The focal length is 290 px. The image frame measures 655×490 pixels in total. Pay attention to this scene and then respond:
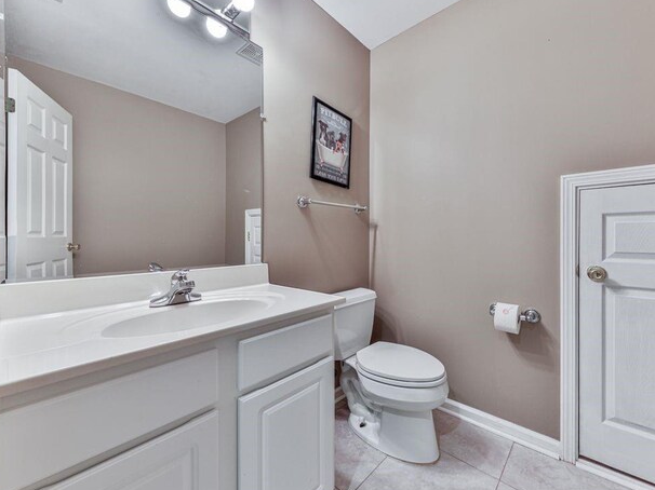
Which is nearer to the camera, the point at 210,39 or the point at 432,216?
the point at 210,39

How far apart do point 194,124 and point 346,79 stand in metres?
1.08

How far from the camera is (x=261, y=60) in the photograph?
1396 millimetres

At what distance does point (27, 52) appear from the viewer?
88cm

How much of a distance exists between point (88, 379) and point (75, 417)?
63mm

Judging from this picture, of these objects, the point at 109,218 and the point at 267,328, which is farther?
the point at 109,218

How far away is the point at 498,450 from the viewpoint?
1404 millimetres

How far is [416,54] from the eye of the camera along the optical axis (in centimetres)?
179

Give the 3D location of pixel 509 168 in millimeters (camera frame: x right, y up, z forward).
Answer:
(919, 385, 1468)

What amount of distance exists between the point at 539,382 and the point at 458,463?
21.3 inches

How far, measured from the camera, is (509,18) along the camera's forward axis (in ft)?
4.78

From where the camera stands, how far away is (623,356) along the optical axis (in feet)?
3.98

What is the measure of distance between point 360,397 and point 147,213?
55.7 inches

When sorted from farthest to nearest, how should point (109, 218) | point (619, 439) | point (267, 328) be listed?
point (619, 439) > point (109, 218) > point (267, 328)

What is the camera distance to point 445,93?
1676mm

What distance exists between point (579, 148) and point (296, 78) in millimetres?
1393

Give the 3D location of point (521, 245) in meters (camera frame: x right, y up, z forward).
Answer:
(0.96, 0.00, 1.44)

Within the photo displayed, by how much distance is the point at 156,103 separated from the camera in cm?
112

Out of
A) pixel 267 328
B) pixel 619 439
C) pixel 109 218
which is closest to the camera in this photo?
pixel 267 328

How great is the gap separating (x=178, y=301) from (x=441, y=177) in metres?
1.48

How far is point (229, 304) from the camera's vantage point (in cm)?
111

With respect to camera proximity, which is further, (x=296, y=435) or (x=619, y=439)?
(x=619, y=439)

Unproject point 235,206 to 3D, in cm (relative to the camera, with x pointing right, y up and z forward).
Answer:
(-42, 18, 134)
